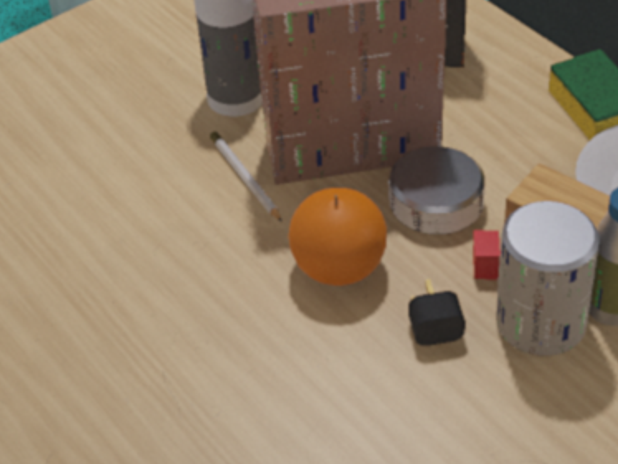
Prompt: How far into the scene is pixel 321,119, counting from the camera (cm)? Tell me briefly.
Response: Estimated at 118.7 centimeters.

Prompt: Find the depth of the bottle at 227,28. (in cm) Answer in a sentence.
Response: Its depth is about 122.6 centimeters.

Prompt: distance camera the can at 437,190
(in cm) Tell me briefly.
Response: Looks like 117.3 centimeters.

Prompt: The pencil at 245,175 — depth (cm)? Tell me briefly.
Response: Estimated at 123.5 centimeters.

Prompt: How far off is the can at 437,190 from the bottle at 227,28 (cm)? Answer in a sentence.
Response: I get 24.7 centimeters.

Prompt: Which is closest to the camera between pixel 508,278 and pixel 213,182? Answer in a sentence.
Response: Pixel 508,278 is nearer.

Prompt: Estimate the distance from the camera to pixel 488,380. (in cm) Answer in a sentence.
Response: It's 107.5 centimeters away.

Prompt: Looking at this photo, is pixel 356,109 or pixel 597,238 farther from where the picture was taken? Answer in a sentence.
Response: The more distant is pixel 356,109.

